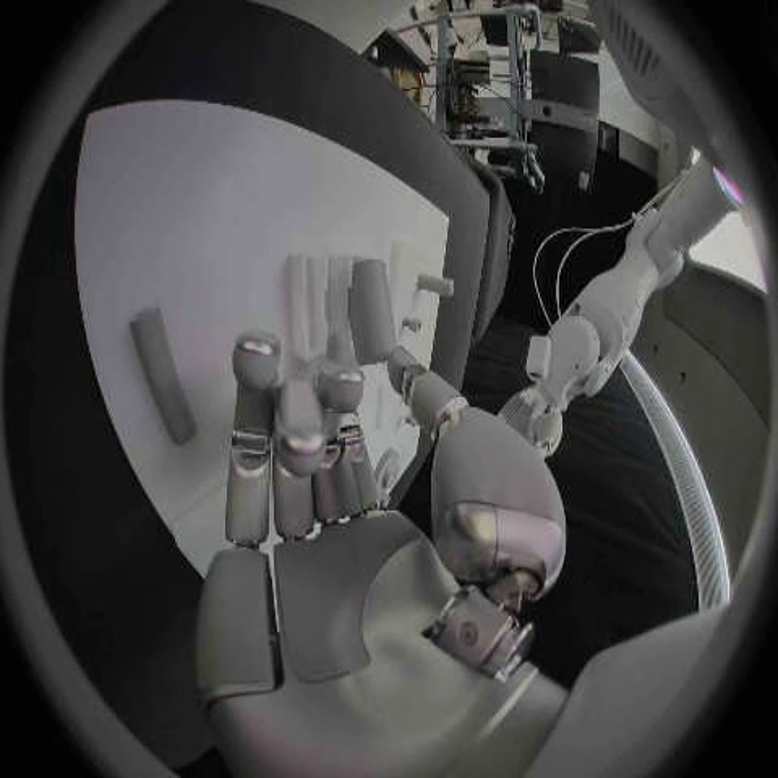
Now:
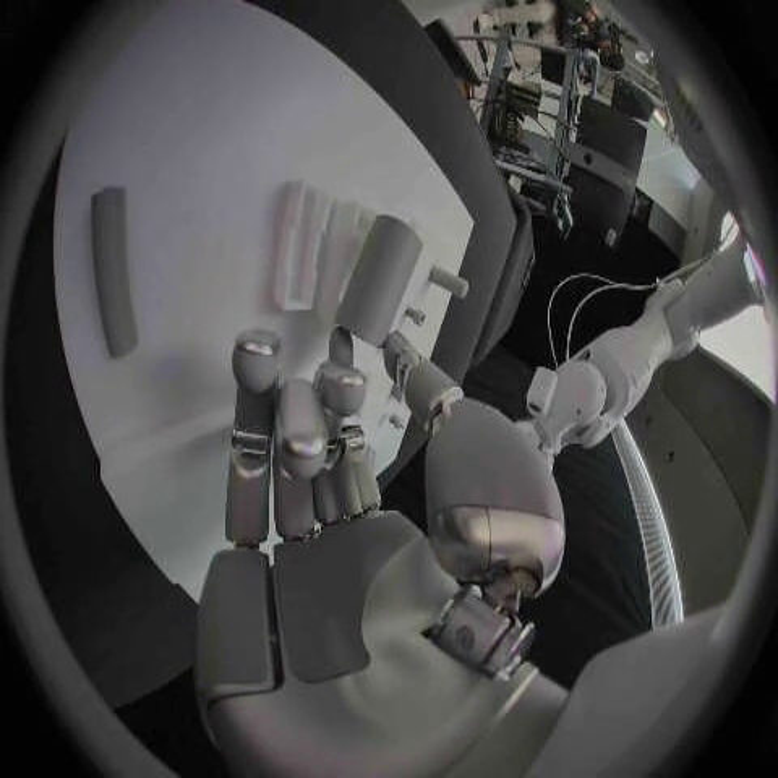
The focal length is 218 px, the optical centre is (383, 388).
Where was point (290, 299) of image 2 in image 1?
[309, 352]
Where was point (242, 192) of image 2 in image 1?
[254, 278]
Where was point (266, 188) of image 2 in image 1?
[273, 268]
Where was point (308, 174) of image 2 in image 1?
[303, 243]
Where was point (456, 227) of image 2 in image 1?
[433, 232]
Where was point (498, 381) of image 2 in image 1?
[501, 351]
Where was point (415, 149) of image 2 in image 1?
[386, 181]
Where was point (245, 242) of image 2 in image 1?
[264, 318]
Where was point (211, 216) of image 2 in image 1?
[233, 306]
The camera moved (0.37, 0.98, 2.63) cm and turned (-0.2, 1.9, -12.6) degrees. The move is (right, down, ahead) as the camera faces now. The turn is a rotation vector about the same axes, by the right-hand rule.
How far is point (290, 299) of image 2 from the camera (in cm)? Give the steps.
In image 1: (309, 352)
Lens distortion: too large to triangulate
Estimated depth ≈ 11.4 cm
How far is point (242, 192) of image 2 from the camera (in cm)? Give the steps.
In image 1: (254, 278)
Lens distortion: too large to triangulate
Estimated depth ≈ 7.3 cm
